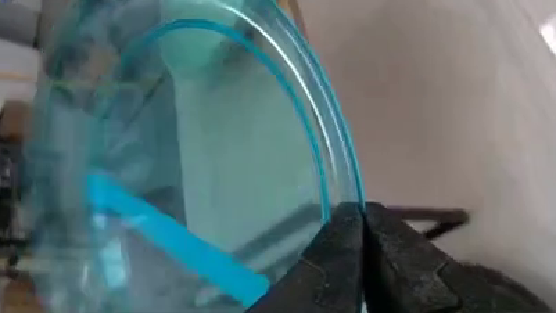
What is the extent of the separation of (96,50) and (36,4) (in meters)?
5.608

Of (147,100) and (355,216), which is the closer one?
(355,216)

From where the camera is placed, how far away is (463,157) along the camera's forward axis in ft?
1.215

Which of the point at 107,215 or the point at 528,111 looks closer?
the point at 107,215

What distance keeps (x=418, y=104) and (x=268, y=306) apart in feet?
1.272

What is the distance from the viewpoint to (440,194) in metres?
0.383

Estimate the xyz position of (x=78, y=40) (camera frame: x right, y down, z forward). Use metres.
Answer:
(-0.079, -0.046, 0.186)

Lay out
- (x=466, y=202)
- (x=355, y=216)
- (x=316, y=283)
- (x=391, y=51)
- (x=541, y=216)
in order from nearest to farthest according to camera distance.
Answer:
(x=316, y=283) → (x=355, y=216) → (x=541, y=216) → (x=466, y=202) → (x=391, y=51)

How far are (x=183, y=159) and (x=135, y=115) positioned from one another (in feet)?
0.101

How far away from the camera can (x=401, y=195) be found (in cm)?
41.7

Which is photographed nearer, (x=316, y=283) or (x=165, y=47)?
(x=316, y=283)

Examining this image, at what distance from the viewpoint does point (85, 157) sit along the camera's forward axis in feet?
0.635

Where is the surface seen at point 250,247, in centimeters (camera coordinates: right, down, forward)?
(-0.9, 3.0, 15.0)

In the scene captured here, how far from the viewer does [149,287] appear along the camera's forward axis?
17.4cm

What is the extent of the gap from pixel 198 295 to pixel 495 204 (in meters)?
0.270

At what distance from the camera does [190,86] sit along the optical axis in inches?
6.74

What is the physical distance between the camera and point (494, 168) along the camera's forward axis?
0.346 metres

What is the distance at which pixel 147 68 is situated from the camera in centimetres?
18.1

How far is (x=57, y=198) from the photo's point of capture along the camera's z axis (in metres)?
0.196

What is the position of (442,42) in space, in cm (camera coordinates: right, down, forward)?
(15.4, -10.7, 40.4)

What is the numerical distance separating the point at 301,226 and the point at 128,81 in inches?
3.80

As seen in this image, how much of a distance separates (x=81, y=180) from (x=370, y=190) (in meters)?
0.311

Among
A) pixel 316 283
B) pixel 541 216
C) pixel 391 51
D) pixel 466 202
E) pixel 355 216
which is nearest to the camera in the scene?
pixel 316 283
